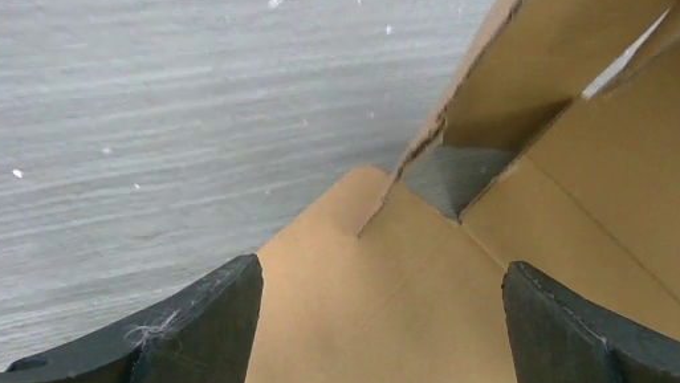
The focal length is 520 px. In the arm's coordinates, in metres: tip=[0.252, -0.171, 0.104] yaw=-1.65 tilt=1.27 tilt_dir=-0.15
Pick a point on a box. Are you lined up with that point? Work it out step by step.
Box: pixel (359, 320)
Spot straight below the gripper: (330, 318)
Offset right in the image: about 0.013 m
Offset up in the image: about 0.000 m
Image right, in the arm's axes = (cos(yaw), sin(yaw)) = (cos(-1.65), sin(-1.65)) = (-0.079, -0.997)
Image up, in the arm's axes = (-sin(yaw), cos(yaw)) = (0.997, -0.079)
Move = offset right * image right + offset up * image up = 0.013 * (-0.079, -0.997) + 0.000 * (0.997, -0.079) = (-0.001, -0.013) m
Target = tip + move = (0.252, -0.171) + (-0.001, -0.013) = (0.251, -0.184) m
Distance to move = sqrt((-0.001)^2 + (-0.013)^2) = 0.013 m
Lined up (within 0.02 m)? 0.013 < 0.02, so yes
